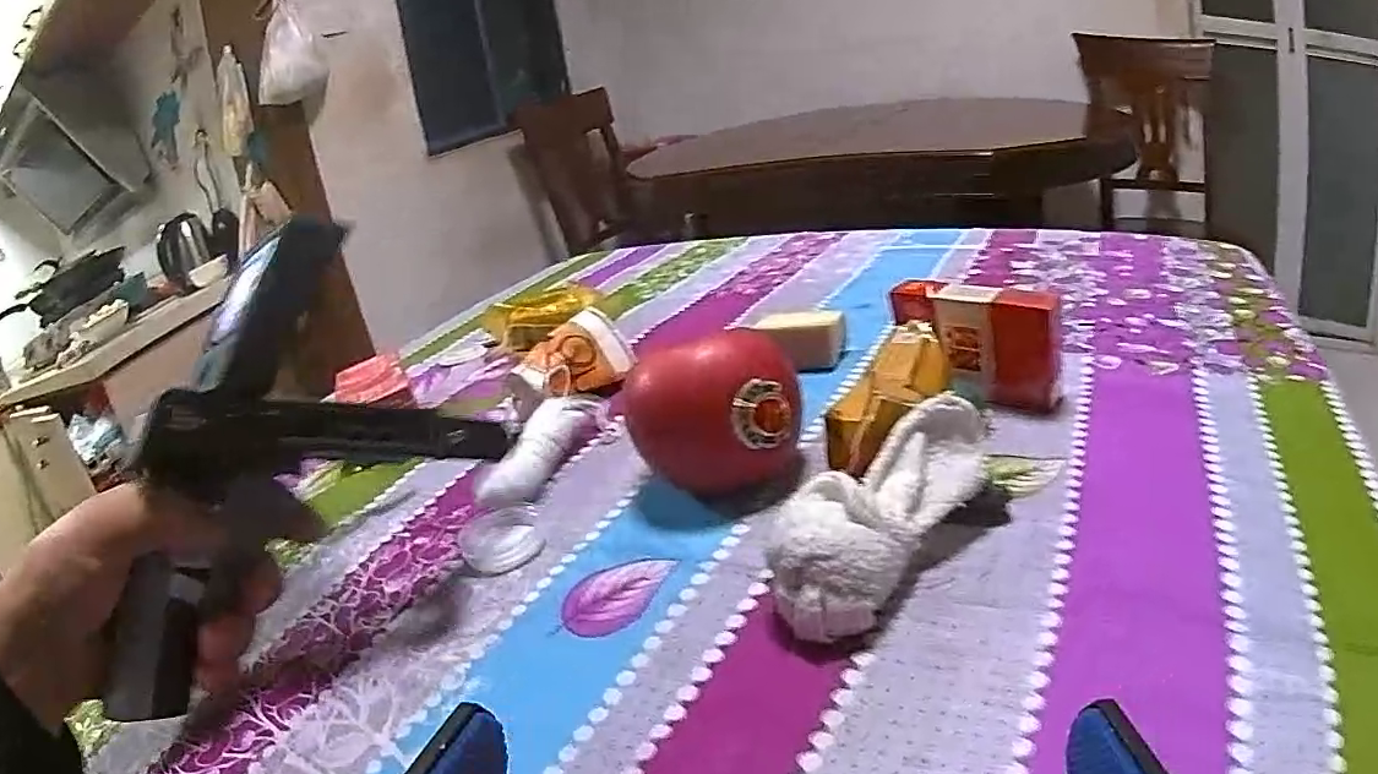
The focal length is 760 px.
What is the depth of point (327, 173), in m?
1.27
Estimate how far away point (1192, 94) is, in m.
1.68
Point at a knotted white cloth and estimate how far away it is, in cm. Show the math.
Pixel: (873, 522)
Edges: (823, 473), (923, 550)
Size in pixels = sqrt((923 - 823)^2 + (550 - 473)^2) = 126 px
Real size: about 4.2 cm
Distance from the camera = focal length * real size / size in pixels = 760 * 4.2 / 126 = 25.3 cm
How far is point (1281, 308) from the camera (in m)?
0.43
